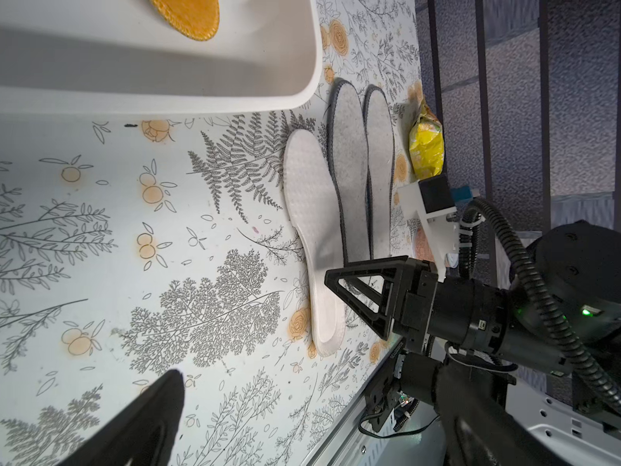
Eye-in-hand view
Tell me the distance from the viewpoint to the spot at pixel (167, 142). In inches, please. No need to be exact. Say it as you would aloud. Seven inches.
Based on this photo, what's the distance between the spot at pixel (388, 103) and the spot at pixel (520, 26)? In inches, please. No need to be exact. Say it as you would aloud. Twelve inches.
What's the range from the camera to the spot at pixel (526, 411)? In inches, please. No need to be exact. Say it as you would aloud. Twelve inches.
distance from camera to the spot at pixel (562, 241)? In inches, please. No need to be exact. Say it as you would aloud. Seven inches.
